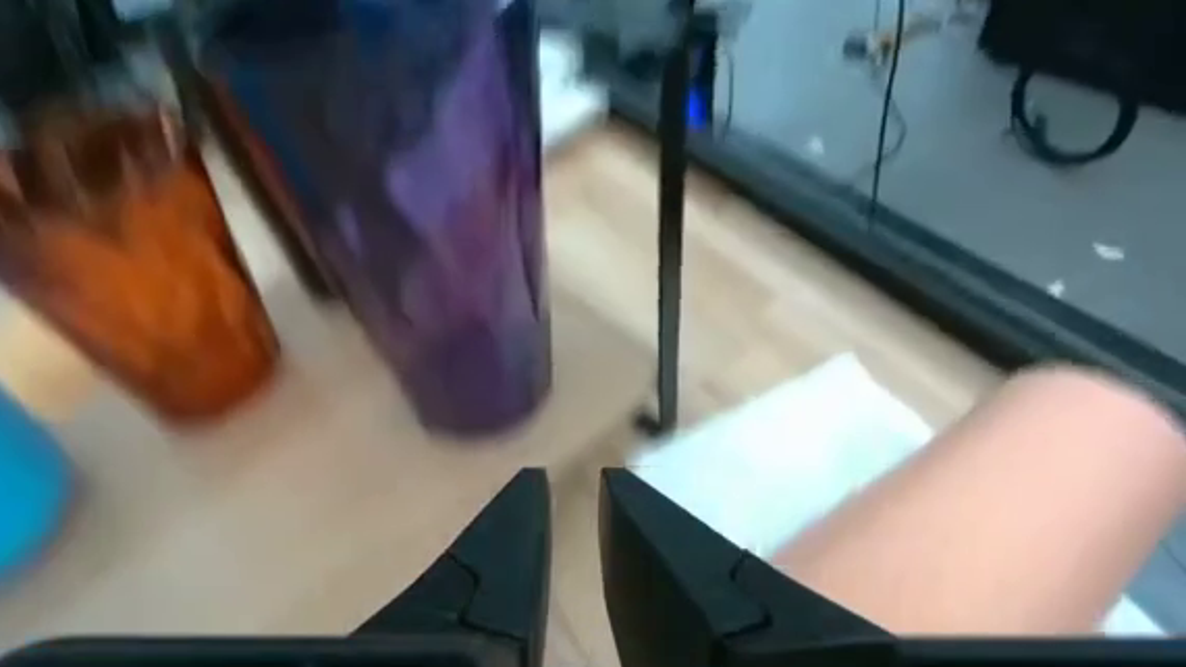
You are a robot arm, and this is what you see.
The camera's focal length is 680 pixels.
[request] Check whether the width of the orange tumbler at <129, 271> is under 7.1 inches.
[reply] yes
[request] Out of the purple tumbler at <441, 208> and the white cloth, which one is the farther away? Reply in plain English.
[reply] Of the pair the purple tumbler at <441, 208> and the white cloth, the one farther out is the white cloth.
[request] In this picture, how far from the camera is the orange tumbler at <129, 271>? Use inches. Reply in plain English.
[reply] The photo places the orange tumbler at <129, 271> at a depth of 9.3 inches.
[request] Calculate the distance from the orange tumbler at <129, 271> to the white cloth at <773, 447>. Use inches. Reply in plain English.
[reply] Between the orange tumbler at <129, 271> and the white cloth, the distance is 10.4 inches.
